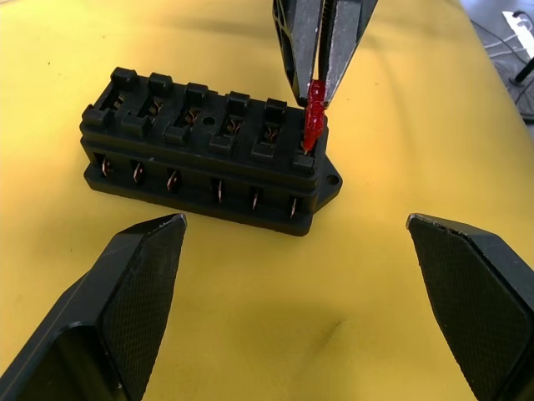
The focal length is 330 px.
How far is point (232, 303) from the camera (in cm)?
11.4
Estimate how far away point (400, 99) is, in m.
0.184
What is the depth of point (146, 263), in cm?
7.1
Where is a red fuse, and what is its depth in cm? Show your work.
Pixel: (314, 117)
Edge pixels: (311, 149), (317, 80)
Size in pixels = sqrt((317 - 311)**2 + (149 - 80)**2) = 69 px
Actual size ~ 2.4 cm
Distance = focal length * actual size / size in pixels = 330 * 2.4 / 69 = 11.5 cm
